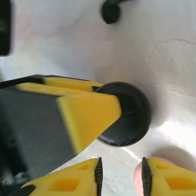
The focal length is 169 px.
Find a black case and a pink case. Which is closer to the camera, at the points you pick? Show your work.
Black case: at (131, 113), depth ≈ 11.7 cm
Pink case: at (137, 182), depth ≈ 13.8 cm
Depths: 11.7 < 13.8
Closer: black case
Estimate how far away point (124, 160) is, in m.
0.17
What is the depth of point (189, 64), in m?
0.10
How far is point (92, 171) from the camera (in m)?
0.07
